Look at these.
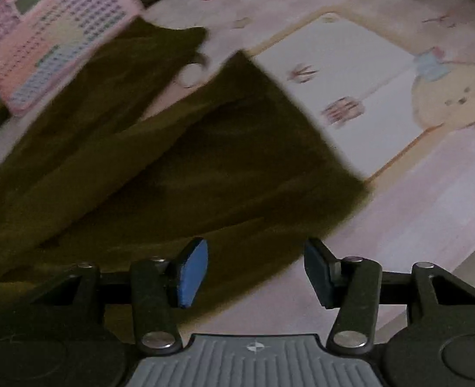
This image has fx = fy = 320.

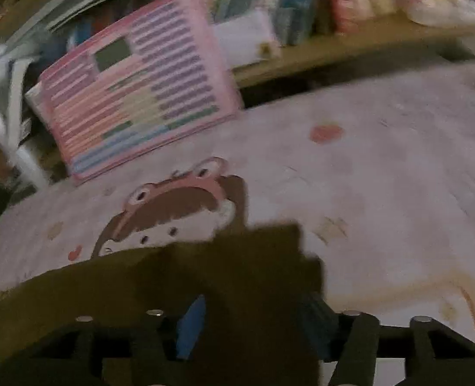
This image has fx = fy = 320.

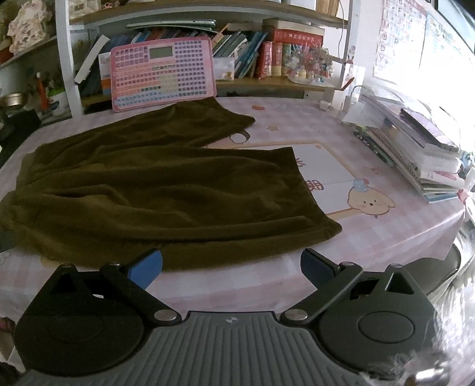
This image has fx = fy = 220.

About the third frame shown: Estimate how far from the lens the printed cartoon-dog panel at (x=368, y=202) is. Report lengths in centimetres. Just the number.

30.6

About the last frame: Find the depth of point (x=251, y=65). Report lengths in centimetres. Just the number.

67.1

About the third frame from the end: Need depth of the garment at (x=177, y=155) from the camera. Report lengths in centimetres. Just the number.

27.4

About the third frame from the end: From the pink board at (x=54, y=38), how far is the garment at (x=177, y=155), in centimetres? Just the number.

41.6

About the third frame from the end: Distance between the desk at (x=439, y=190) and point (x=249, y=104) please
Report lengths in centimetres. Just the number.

17.0

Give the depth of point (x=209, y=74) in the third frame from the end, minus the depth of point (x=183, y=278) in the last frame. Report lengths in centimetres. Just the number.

12.2

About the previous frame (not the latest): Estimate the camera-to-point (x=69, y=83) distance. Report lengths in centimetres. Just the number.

46.6

